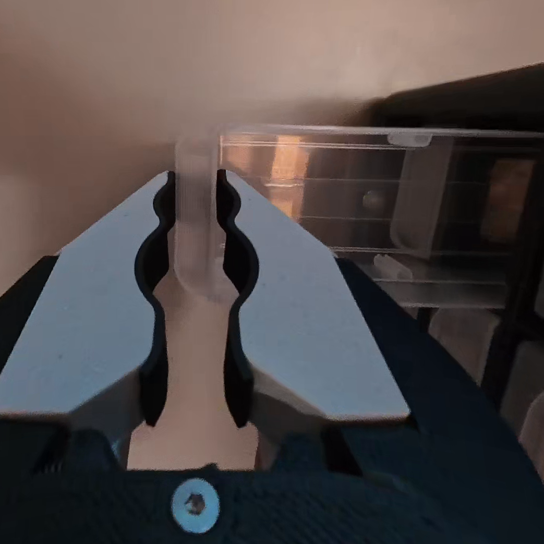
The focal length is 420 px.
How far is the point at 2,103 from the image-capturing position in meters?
0.194

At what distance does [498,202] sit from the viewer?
0.174 metres

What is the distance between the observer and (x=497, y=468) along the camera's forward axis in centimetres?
6.8

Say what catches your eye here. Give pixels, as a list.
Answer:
- clear plastic drawer (307, 200)

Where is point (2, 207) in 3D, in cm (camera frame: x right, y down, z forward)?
(-15.5, -3.7, 21.3)

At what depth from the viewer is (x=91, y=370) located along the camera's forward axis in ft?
0.223

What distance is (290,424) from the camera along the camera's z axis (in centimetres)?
7.3

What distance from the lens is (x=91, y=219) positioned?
223 millimetres

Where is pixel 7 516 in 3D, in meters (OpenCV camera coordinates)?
(-0.031, 0.028, 0.048)

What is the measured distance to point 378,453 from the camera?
6.7 centimetres

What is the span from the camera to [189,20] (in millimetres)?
196
